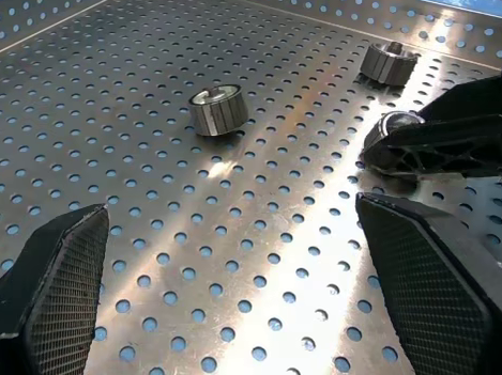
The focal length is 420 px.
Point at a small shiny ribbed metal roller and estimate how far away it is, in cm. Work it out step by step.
Location: (217, 107)
Endpoints: (193, 116), (245, 103)
Span in the image = sqrt((245 - 193)^2 + (116 - 103)^2) = 54 px
Actual span: about 3.3 cm
Depth = focal length * actual span / span in the image = 420 * 3.3 / 54 = 25.7 cm
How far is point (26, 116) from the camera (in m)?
0.294
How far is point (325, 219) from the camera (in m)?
0.226
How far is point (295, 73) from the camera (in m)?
0.339
